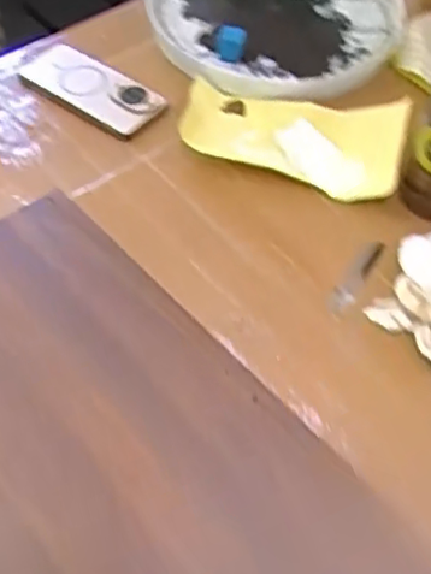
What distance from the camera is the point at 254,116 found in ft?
2.77

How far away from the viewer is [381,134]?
2.562 ft

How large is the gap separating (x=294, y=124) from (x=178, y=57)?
0.16 m

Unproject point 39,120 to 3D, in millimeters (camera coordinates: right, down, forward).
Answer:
(-192, -181, 808)

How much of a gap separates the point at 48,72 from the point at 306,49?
312mm

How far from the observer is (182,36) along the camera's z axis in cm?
87.3

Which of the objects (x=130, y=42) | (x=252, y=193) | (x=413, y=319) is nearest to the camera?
(x=413, y=319)

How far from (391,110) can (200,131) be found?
20.3cm

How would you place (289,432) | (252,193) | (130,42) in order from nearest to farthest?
(289,432) < (252,193) < (130,42)

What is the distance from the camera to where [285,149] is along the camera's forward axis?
0.82 meters

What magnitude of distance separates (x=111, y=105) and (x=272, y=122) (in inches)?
7.10

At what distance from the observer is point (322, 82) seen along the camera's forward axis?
850 millimetres

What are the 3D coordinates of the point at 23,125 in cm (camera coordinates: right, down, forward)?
(-20.9, -17.6, 80.6)

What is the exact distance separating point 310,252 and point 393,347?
0.13 metres

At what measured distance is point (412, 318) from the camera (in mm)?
669

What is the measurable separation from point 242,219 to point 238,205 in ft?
0.06

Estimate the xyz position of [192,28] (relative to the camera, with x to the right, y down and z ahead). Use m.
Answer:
(-0.028, -0.313, 0.896)

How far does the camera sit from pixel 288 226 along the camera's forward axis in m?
0.75

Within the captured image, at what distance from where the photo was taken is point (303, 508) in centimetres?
57.1

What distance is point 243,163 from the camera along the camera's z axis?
77.7 cm

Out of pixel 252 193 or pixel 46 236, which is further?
pixel 252 193

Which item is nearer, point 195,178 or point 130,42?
point 195,178
